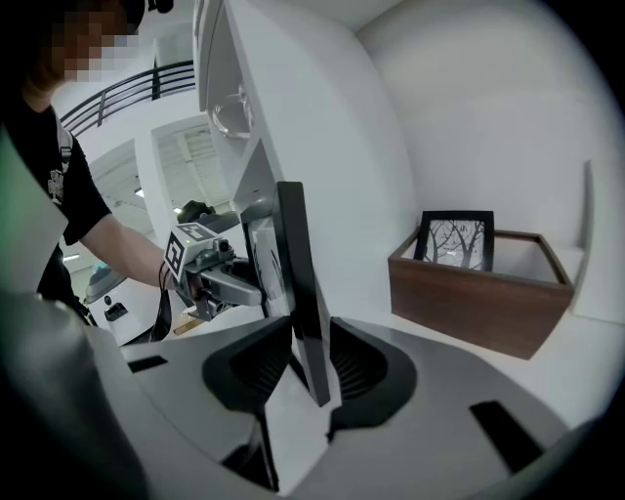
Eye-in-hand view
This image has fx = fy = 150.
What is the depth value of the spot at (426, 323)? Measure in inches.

It's about 5.9 in away.

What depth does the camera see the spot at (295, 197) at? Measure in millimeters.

About 91 mm.

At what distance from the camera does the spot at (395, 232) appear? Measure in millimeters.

Its depth is about 178 mm.

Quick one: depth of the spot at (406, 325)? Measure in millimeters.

The camera is 170 mm from the spot at (406, 325).

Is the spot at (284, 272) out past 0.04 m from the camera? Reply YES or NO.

YES.

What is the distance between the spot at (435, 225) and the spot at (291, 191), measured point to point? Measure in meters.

Roughly 0.230 m in a straight line.

